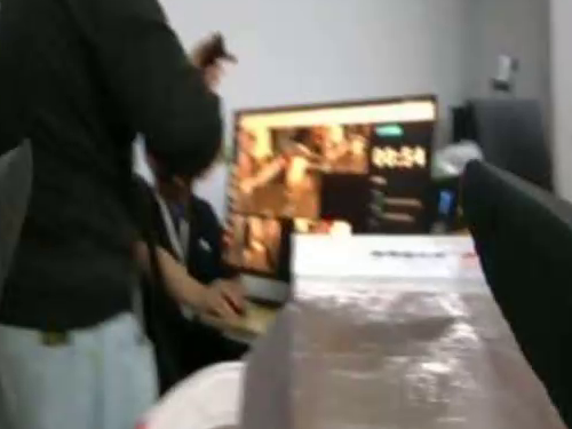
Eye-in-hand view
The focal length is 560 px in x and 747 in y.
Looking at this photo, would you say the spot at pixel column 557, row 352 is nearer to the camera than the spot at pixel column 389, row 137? Yes
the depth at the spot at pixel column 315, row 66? About 4301 mm
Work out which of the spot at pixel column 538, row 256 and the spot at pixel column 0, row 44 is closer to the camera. The spot at pixel column 538, row 256
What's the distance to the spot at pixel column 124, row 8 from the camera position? About 960 mm
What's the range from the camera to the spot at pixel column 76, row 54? About 960 mm
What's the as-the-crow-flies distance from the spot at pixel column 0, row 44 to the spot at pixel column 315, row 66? About 3462 mm
